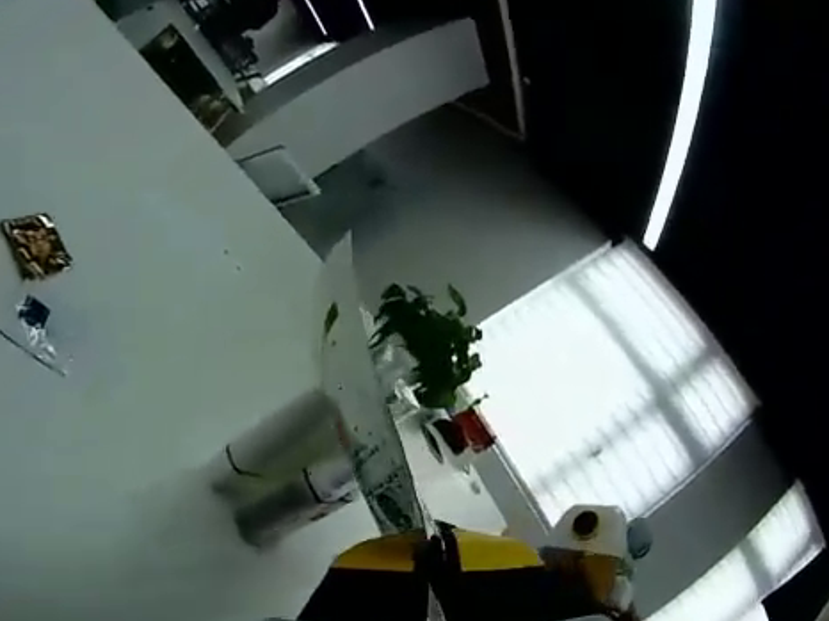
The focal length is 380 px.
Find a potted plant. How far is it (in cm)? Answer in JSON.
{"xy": [433, 335], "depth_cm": 102.7}
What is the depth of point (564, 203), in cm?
284.7
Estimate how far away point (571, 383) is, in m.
2.46
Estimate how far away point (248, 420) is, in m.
0.35
